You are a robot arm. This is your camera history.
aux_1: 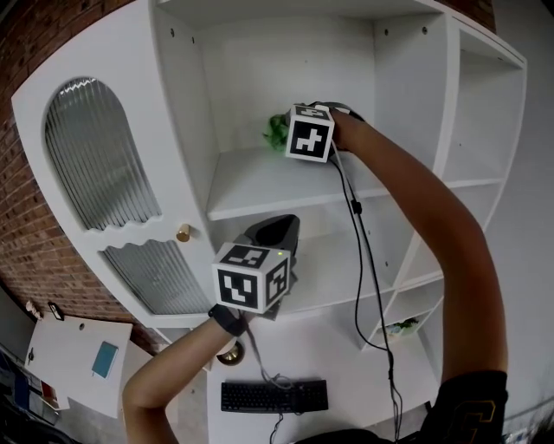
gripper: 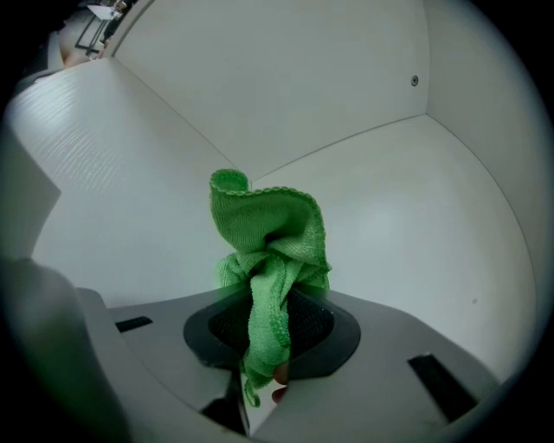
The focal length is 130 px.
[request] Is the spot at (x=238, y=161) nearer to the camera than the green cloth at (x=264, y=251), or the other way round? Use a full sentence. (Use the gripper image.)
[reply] When the green cloth at (x=264, y=251) and the spot at (x=238, y=161) are compared by distance to the camera, the closer is the green cloth at (x=264, y=251).
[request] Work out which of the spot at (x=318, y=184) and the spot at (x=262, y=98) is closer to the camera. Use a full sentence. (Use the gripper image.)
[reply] Between the spot at (x=318, y=184) and the spot at (x=262, y=98), the lens is nearest to the spot at (x=262, y=98).
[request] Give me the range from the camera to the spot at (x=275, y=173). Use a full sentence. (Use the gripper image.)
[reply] The camera's distance to the spot at (x=275, y=173) comes out to 7.1 inches.
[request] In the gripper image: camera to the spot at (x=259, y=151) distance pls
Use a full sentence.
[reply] The photo places the spot at (x=259, y=151) at a depth of 5.9 inches.
